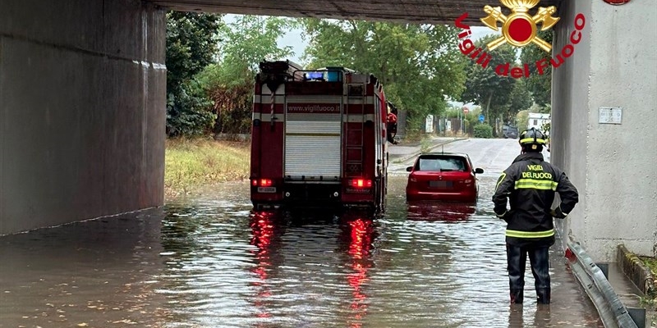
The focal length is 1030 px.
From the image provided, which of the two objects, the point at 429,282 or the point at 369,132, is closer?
the point at 429,282

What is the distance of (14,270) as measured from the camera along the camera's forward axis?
12.7m

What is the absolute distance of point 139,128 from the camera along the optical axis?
22766mm

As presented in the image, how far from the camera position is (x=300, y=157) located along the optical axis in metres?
21.3

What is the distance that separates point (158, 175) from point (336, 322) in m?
15.5

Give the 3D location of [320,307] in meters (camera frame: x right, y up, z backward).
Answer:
(-0.08, -1.44, -10.30)

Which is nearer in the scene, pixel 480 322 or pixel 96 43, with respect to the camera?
pixel 480 322

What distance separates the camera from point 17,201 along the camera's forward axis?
54.1 feet

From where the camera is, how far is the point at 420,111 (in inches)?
2832

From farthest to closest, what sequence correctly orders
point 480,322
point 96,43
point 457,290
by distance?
1. point 96,43
2. point 457,290
3. point 480,322

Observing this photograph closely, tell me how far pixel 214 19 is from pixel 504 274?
3046 cm

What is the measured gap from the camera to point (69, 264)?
1346cm

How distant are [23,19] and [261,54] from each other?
45882 millimetres

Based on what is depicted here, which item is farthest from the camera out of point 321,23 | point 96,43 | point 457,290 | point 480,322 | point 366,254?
point 321,23

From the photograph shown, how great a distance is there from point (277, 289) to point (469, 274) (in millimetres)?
2867

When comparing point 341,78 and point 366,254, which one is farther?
point 341,78

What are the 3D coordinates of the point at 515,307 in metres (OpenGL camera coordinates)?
(1.90, -1.46, -10.42)

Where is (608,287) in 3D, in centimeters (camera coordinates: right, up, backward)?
(241, -106, -882)

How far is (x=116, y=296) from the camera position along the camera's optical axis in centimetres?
1082

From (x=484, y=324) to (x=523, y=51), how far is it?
2109 inches

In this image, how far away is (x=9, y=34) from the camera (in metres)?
16.0

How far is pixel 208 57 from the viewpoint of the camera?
1654 inches

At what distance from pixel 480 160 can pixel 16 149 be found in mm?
42702
